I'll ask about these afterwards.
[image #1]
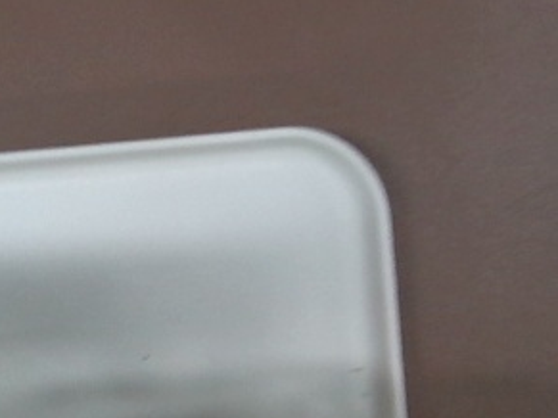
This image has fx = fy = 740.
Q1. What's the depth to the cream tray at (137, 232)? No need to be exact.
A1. approximately 10 in

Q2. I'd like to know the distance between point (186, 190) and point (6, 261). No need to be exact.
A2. approximately 3 in

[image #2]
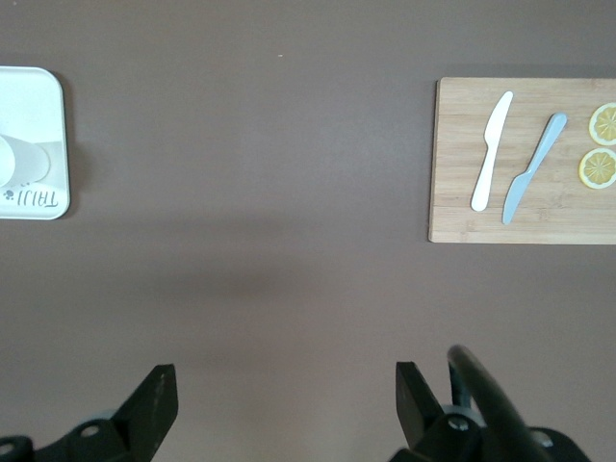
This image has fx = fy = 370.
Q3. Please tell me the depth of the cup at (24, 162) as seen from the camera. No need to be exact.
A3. approximately 20 in

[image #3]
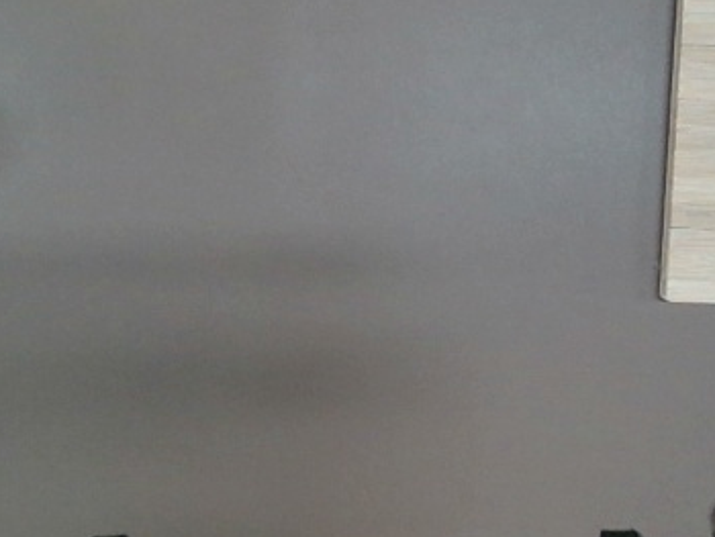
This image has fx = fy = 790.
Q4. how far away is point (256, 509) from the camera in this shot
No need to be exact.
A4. approximately 25 in

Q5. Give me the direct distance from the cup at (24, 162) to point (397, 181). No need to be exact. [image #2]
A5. approximately 21 in

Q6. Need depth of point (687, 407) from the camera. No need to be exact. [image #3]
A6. approximately 23 in

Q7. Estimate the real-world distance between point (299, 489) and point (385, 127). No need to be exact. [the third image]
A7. approximately 11 in

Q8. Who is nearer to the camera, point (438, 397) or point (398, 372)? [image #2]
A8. point (398, 372)

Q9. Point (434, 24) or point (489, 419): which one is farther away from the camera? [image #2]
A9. point (434, 24)

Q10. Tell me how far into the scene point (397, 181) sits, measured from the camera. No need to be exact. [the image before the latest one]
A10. approximately 22 in

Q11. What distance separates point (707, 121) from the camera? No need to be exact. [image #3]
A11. approximately 22 in

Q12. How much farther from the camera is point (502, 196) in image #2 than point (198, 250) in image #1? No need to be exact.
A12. 11 in

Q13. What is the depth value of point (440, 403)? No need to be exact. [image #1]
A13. approximately 10 in

